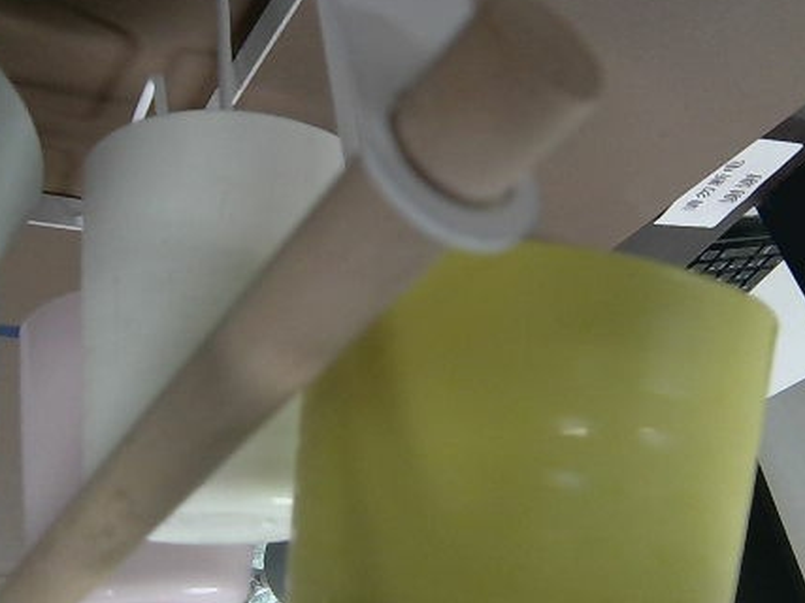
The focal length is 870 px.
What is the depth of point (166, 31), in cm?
27.6
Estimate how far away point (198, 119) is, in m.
0.190
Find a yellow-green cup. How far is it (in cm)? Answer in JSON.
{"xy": [530, 449], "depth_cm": 11.0}
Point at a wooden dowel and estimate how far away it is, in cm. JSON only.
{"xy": [353, 253], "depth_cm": 8.5}
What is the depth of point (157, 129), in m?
0.191
